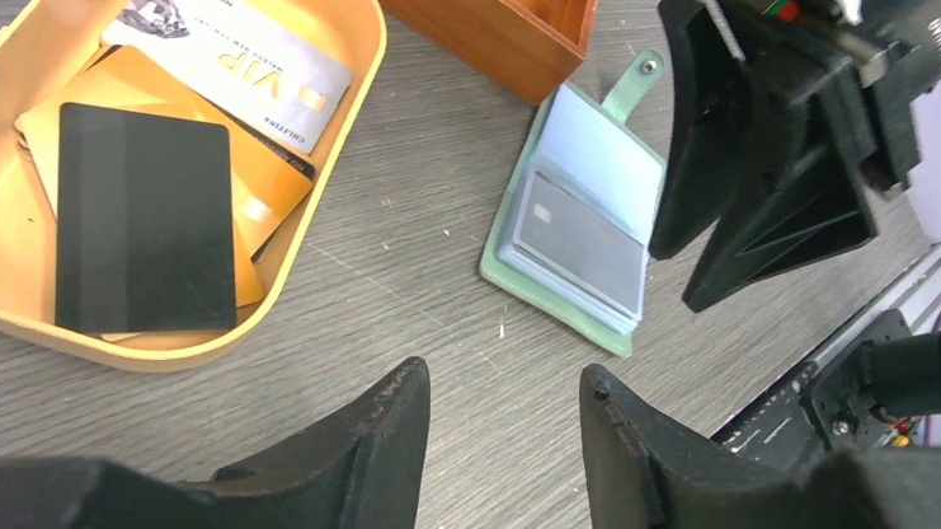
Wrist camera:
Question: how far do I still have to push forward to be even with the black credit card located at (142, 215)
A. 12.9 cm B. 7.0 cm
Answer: B. 7.0 cm

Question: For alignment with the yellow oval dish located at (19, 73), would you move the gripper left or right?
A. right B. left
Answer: B. left

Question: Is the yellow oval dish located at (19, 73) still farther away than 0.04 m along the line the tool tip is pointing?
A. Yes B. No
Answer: A. Yes

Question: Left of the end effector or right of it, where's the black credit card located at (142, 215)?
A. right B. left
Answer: B. left

